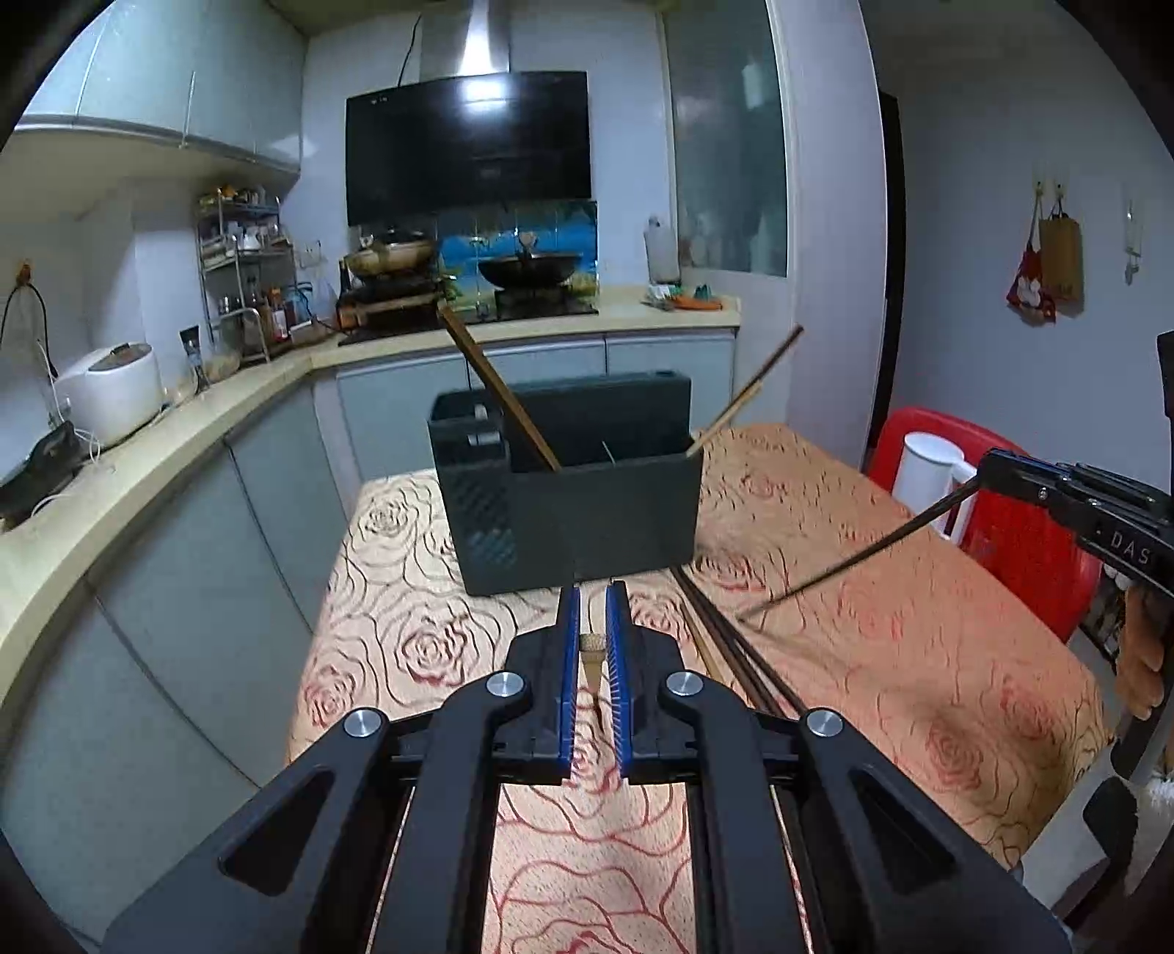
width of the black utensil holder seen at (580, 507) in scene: 205 mm.
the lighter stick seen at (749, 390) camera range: 318 mm.
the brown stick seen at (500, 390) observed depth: 277 mm.
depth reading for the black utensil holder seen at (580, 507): 356 mm.
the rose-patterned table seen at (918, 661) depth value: 272 mm.
